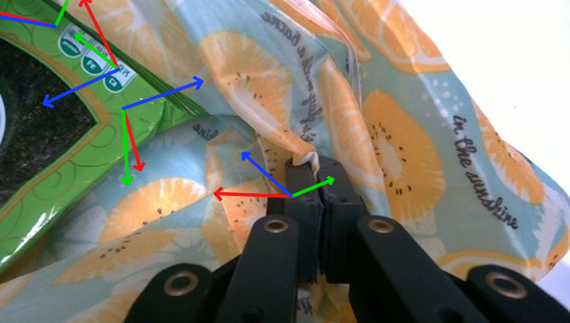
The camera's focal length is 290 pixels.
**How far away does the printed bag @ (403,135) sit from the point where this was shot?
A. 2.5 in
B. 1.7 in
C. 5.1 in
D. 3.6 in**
D

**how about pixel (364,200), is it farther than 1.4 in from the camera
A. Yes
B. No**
A

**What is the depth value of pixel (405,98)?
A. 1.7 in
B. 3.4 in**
B

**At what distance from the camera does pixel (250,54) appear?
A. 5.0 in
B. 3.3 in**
B

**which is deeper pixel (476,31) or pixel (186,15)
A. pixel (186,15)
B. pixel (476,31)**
B

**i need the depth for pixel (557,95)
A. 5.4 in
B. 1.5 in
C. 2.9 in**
A

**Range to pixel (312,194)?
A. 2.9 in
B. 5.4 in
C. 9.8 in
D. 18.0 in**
A

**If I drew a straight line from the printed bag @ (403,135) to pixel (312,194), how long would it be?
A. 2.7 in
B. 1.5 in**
B

